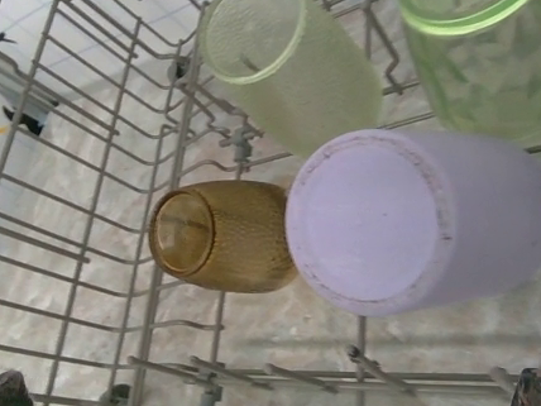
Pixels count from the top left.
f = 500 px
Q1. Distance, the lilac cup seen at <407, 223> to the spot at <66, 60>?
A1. 67.7 cm

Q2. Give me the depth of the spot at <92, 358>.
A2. 45.7 cm

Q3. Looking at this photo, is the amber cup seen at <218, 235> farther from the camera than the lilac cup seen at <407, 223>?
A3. Yep

